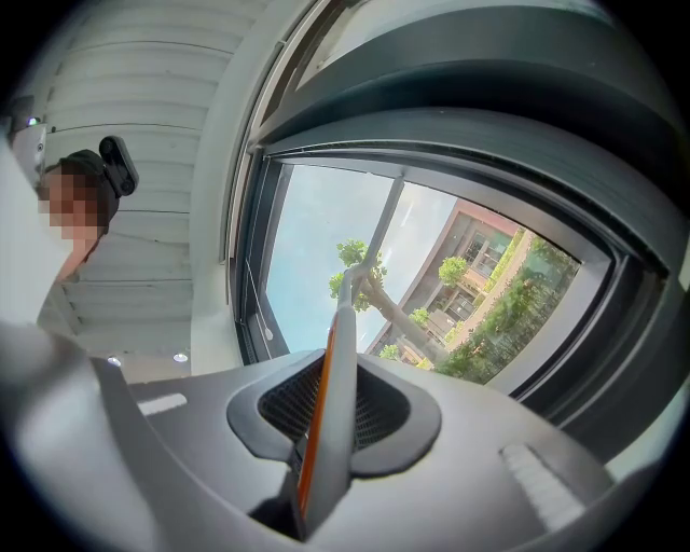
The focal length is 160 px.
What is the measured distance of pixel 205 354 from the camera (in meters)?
0.595

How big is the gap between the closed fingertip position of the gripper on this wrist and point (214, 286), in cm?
123.6

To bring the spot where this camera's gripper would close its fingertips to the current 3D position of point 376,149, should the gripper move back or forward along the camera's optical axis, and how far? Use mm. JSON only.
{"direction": "forward", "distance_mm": 33}

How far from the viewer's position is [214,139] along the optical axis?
0.790 meters

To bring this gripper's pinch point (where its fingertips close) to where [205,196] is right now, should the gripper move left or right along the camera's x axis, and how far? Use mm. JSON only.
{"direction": "left", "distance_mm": 1045}

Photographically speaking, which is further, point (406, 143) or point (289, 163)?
point (289, 163)

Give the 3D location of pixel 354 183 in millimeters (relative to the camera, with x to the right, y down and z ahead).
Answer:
(21, -159, 277)

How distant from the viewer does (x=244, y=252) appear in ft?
2.043

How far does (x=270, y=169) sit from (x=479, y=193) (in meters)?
0.602

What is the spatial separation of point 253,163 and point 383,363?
2.219ft

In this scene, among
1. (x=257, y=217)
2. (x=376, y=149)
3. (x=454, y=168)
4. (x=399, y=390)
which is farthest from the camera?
(x=257, y=217)

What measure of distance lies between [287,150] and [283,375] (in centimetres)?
38.8

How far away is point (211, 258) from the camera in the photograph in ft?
3.956

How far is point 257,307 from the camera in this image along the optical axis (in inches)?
31.46

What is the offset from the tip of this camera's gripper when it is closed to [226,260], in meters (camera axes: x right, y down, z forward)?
(-0.607, -0.111, 0.657)

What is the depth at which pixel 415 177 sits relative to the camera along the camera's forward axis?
5.81 inches

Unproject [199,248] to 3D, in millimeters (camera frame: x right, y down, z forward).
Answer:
(-1242, -198, 1154)

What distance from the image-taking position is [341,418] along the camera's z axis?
0.063 metres

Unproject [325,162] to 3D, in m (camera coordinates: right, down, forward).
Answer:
(-0.033, -0.207, 0.276)

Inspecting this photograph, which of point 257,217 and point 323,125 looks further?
point 257,217

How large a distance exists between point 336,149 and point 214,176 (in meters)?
1.302

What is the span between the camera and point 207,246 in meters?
1.154

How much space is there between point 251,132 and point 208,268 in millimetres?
1049

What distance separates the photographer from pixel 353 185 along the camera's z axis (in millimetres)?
281

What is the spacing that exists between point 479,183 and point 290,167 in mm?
553

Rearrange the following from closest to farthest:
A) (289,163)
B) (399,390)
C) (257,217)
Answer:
(399,390)
(289,163)
(257,217)

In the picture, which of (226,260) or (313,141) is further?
(226,260)
